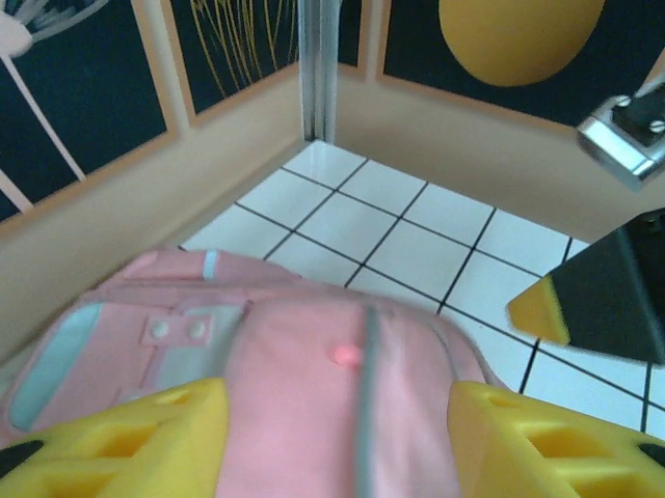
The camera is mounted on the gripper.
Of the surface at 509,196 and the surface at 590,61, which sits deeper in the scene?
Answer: surface at 509,196
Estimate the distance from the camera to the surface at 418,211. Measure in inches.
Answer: 21.7
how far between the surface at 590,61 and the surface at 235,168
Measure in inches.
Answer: 17.9
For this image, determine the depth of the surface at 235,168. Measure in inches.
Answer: 22.9
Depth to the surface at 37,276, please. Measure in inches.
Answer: 15.6
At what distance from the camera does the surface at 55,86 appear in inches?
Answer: 13.6
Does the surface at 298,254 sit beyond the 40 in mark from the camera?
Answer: no
